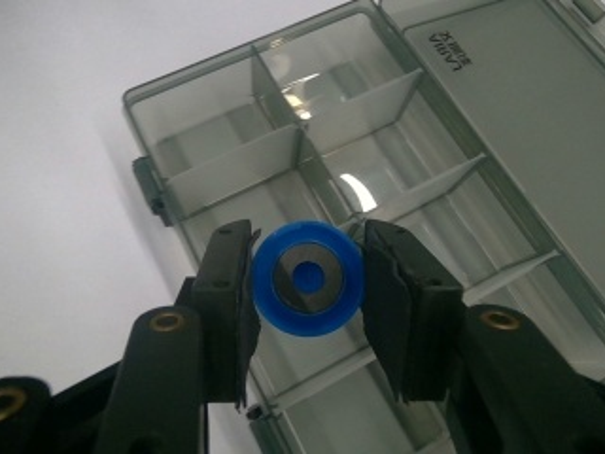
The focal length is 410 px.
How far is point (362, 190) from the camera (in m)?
0.210
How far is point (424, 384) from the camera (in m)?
0.070
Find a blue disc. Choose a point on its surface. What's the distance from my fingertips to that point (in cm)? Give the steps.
Where the fingertips would meet: at (303, 258), depth: about 11.2 cm
Blue disc: at (309, 233), depth: about 9.1 cm
Ahead = object depth - fingertip depth = 9.1 - 11.2 = -2.1 cm
Right of the fingertips: about 0.0 cm
Down from the fingertips: about -0.7 cm
Distance = sqrt(ahead^2 + right^2 + down^2) = sqrt((-2.1)^2 + 0.0^2 + (-0.7)^2) = 2.2 cm
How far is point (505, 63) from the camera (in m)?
0.228
